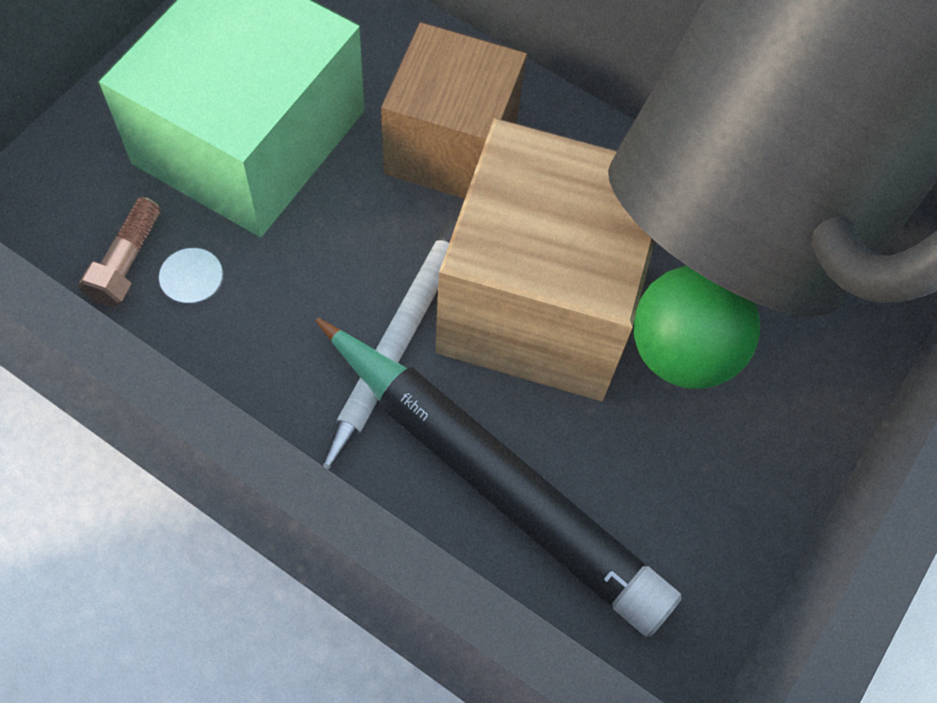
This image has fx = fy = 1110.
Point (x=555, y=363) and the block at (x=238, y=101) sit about 118 millimeters from each other.
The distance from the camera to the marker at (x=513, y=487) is 301 millimeters.
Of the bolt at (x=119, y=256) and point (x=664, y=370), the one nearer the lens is point (x=664, y=370).
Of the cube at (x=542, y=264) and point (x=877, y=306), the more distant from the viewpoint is point (x=877, y=306).
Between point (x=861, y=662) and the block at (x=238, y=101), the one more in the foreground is point (x=861, y=662).
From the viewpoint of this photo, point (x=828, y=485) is 321 millimeters away.
